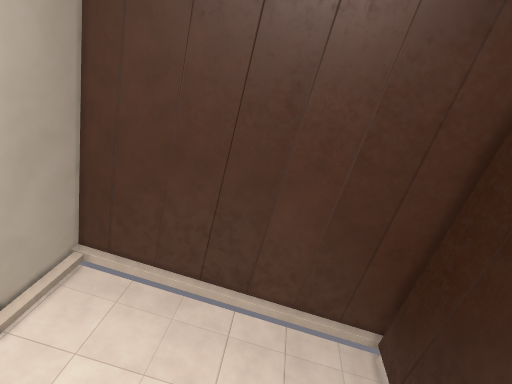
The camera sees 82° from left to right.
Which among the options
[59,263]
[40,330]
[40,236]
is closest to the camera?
[40,330]

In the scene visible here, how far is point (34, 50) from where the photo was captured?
114.9 cm

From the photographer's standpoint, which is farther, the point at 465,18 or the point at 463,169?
the point at 463,169

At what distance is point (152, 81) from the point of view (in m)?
1.40

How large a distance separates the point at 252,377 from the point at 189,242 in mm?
772

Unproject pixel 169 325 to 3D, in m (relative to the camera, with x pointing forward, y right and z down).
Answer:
(1.552, -0.459, 0.708)

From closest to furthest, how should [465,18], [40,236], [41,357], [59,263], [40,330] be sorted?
[465,18], [41,357], [40,330], [40,236], [59,263]

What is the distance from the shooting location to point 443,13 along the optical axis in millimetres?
1158

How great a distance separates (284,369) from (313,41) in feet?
5.16

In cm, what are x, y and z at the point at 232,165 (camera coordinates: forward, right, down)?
(151.0, -12.1, -13.7)

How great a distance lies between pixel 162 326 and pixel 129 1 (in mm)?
1565

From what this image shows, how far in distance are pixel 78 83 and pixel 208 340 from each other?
1.45 metres

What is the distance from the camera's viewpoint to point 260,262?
5.621 ft

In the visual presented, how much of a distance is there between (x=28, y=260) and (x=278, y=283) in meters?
1.32

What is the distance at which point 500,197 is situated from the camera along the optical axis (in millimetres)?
1100

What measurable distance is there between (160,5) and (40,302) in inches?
60.76

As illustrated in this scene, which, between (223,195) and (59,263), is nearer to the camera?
(223,195)

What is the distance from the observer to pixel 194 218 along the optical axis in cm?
165.8

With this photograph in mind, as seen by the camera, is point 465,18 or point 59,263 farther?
point 59,263

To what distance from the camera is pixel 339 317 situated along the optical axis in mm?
1791

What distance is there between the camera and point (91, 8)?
1.31m

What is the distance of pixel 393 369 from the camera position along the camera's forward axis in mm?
1436

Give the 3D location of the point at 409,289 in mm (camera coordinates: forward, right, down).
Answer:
(1653, 868, 551)
